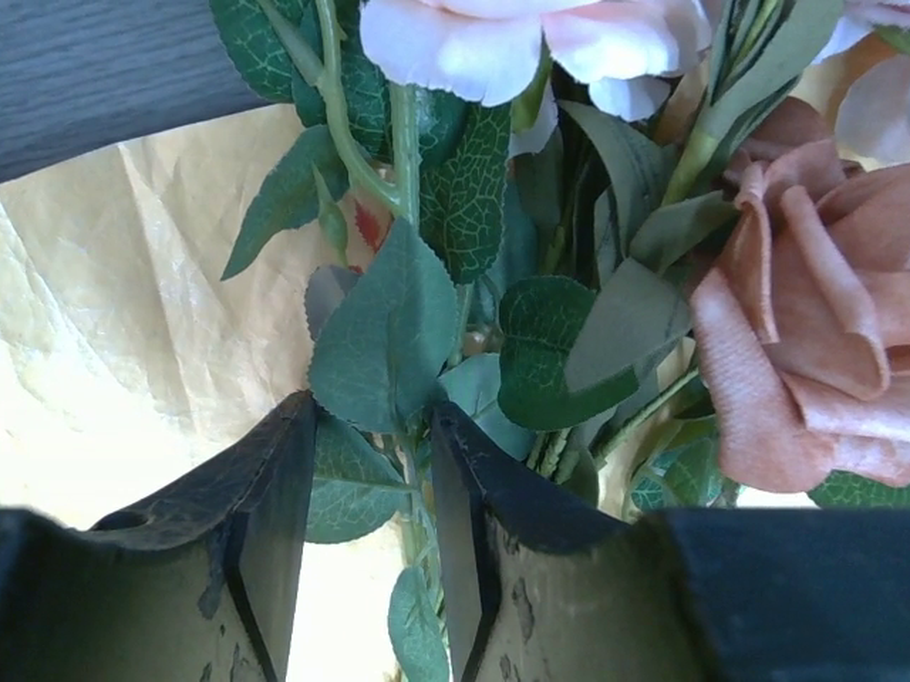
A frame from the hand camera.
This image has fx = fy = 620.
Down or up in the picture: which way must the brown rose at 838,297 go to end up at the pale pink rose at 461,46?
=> Up
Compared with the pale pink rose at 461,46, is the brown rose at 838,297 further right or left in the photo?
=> Right
